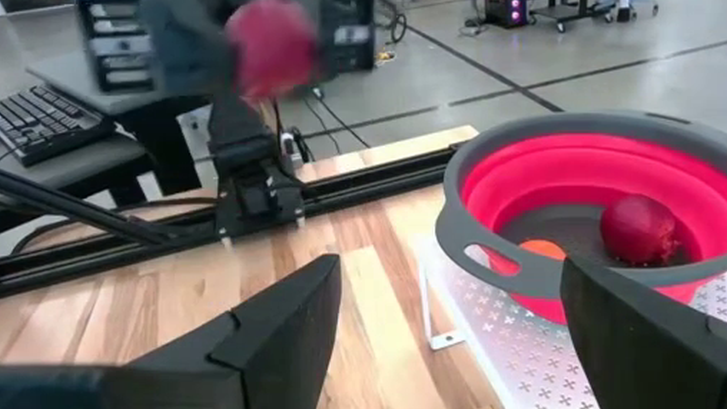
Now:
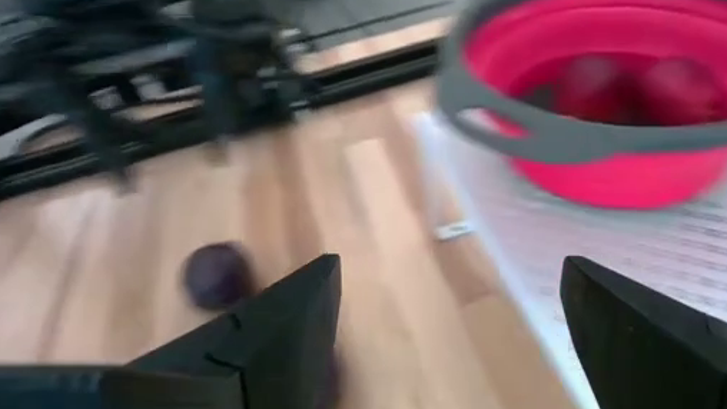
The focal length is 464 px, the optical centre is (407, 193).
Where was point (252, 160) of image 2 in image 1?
[252, 264]
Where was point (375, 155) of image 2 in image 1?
[370, 262]
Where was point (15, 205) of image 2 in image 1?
[8, 304]
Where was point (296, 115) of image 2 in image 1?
[298, 221]
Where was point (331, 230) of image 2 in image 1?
hidden
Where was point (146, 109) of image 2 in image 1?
[150, 210]
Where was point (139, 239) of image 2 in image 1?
[134, 342]
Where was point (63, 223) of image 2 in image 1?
[57, 324]
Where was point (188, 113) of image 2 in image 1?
[192, 216]
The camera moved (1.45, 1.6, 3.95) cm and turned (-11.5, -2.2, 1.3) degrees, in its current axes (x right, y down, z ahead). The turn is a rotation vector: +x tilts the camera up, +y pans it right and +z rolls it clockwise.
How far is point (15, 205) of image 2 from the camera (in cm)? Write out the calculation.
In image 1: (8, 304)
Lens distortion: small
Corrected for the turn = (8, 304) rotated by (11.5, 2.2, -1.3) degrees = (50, 215)
Shift in x = 50 - 15 = 35 px
Pixels from centre = 50 - 407 = -357 px
Depth = (focal length * move right - pixels from centre * move ahead) / shift = (464 * 1.45 - (-357) * 3.95) / 35 = (672.8 - (-1410.15)) / 35 = 2082.95 / 35 = 59.5 cm
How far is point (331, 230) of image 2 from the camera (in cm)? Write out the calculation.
In image 1: hidden, so can't triangulate
Estimated depth ~ 48.2 cm
